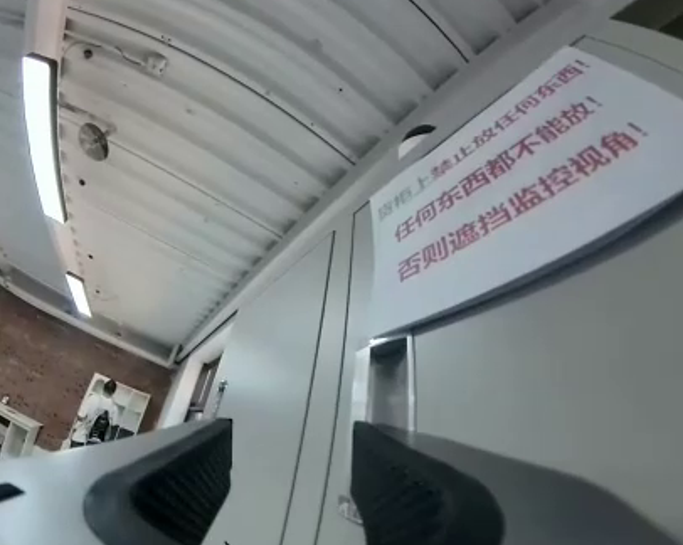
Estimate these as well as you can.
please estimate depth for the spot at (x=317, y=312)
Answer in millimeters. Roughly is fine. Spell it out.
Two hundred twenty-six millimetres

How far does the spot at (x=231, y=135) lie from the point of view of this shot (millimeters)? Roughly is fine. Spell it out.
One thousand one hundred ninety-six millimetres

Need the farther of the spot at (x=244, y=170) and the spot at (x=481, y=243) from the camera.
The spot at (x=244, y=170)

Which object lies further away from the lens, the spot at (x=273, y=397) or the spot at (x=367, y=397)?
The spot at (x=273, y=397)

